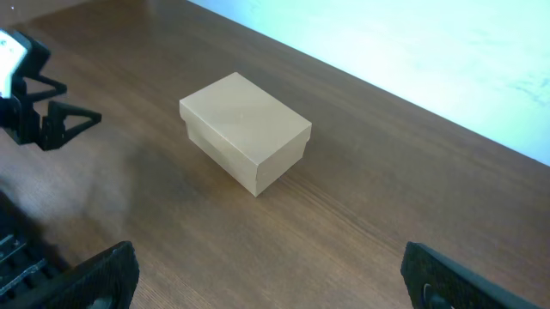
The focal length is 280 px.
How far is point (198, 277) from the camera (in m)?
0.408
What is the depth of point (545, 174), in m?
0.608
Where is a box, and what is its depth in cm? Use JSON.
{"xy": [247, 130], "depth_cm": 46.4}
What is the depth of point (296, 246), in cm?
45.3
